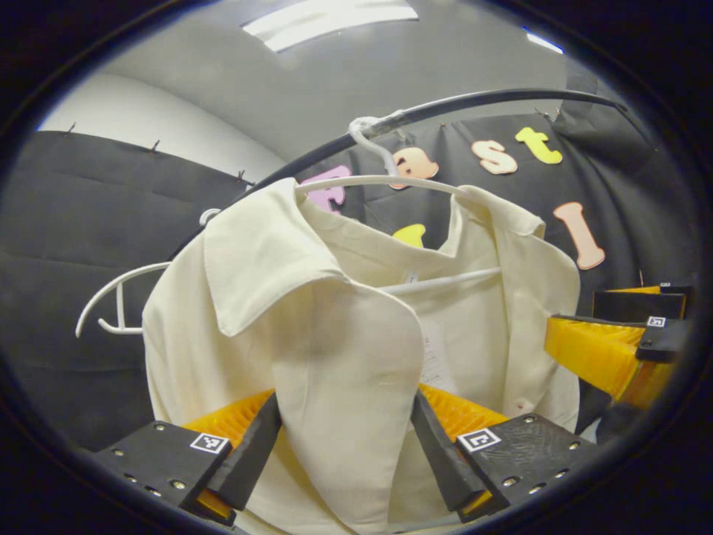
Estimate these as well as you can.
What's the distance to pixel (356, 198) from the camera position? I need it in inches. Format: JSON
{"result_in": 39.3}
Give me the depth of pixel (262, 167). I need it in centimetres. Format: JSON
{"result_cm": 207.9}
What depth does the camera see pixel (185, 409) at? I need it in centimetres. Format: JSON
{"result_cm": 8.0}
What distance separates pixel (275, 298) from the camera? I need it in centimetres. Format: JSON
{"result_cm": 9.0}
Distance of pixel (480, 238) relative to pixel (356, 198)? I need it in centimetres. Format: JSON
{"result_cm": 86.8}
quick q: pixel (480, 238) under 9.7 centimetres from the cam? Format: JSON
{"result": false}
